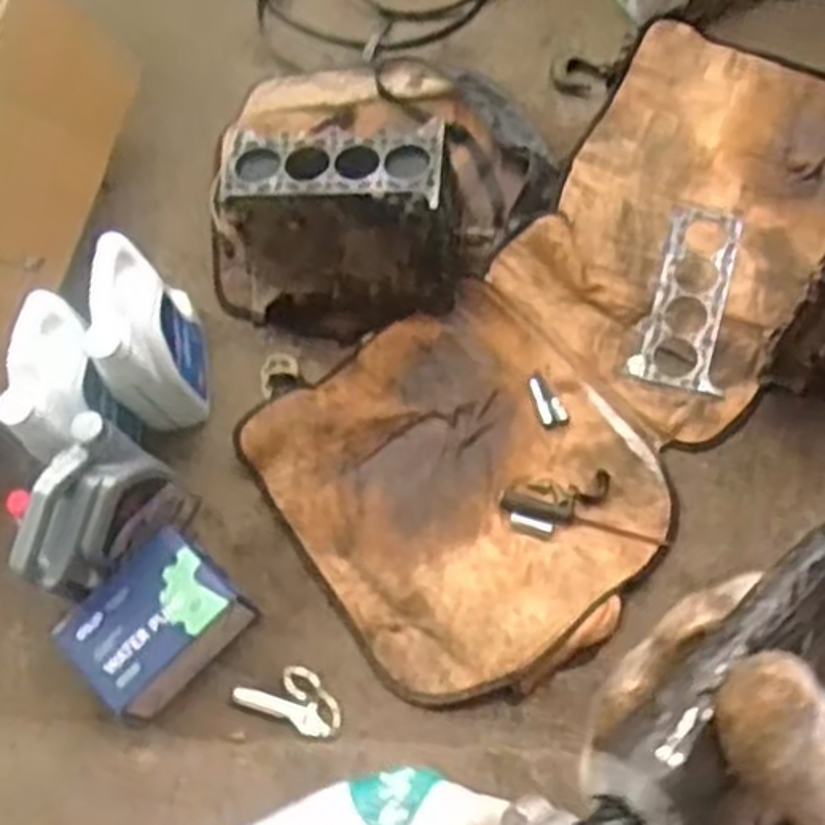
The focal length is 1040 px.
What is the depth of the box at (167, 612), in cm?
147.3
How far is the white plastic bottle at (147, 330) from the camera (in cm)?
154.0
